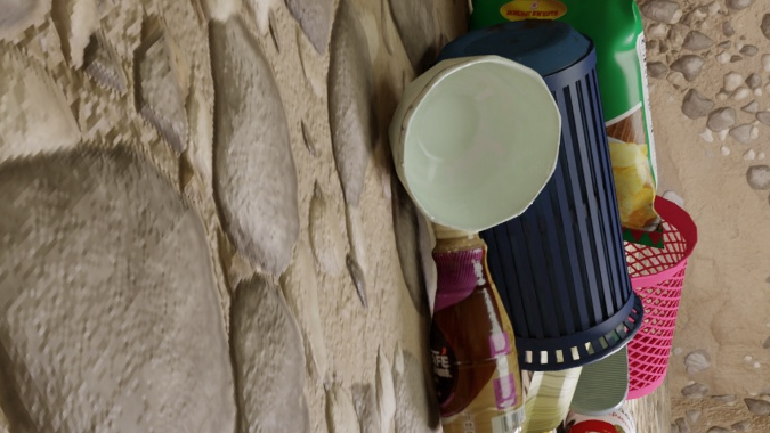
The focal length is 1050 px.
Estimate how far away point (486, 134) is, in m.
0.662
